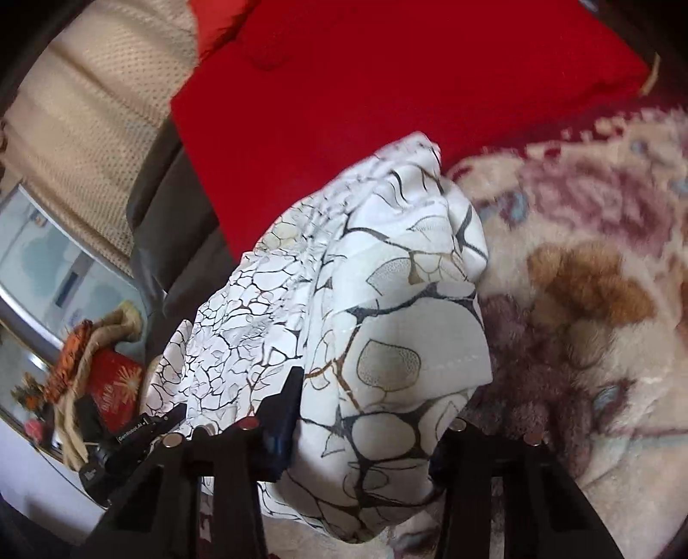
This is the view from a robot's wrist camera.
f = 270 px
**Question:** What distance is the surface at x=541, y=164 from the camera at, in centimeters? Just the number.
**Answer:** 15.2

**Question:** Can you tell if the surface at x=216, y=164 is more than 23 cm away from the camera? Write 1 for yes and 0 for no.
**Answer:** 1

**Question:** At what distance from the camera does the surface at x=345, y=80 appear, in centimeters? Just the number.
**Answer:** 27.7

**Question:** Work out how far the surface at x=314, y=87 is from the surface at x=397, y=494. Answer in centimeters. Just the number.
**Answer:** 44.7

